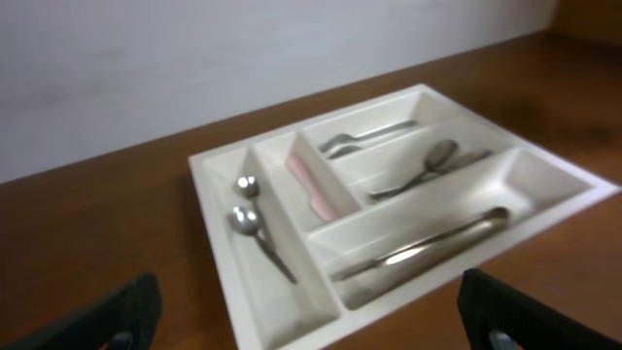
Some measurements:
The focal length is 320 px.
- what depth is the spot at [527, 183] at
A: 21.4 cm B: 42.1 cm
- B
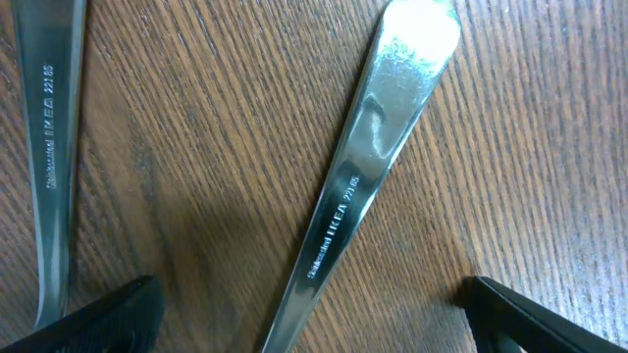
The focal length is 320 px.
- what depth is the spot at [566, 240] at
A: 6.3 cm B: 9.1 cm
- B
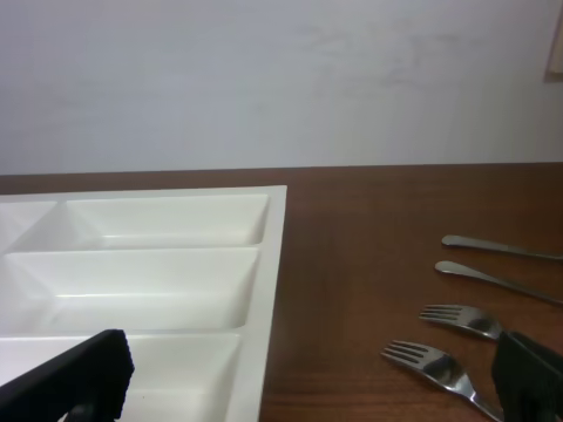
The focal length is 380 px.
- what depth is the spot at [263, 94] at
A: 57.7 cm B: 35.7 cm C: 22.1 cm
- A
